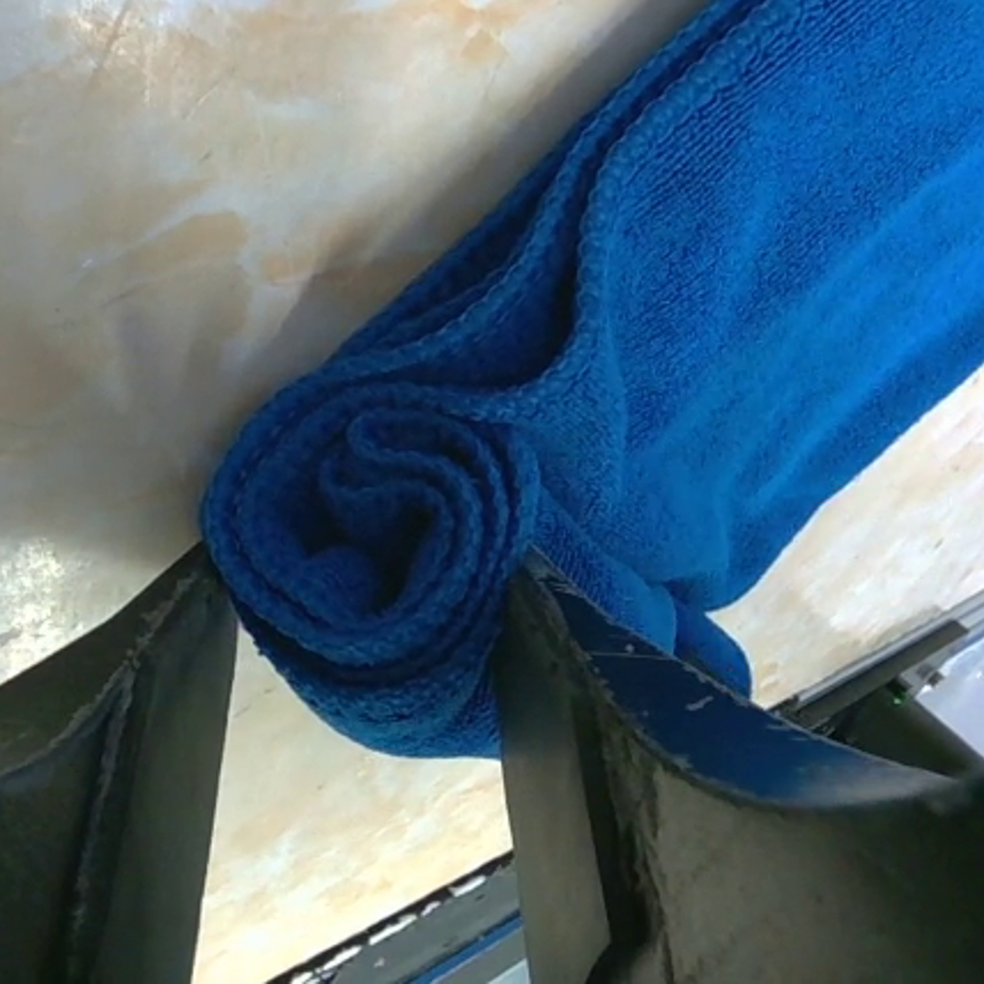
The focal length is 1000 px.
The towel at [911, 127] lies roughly 117 millimetres from the fingertips.
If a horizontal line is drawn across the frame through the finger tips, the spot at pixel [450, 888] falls below it.
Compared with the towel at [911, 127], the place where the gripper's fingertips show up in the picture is lower.
